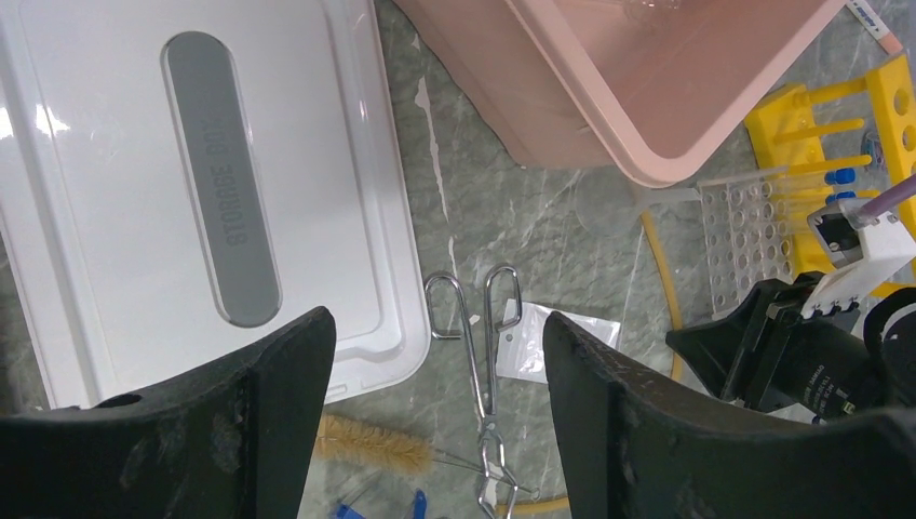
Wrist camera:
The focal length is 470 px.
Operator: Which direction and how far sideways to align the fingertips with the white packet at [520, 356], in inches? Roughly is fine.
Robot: right: 2
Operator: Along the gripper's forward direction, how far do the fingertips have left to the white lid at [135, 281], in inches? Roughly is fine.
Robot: 3
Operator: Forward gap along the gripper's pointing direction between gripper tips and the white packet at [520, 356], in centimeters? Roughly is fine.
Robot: 9
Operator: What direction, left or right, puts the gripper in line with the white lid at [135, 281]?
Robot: left
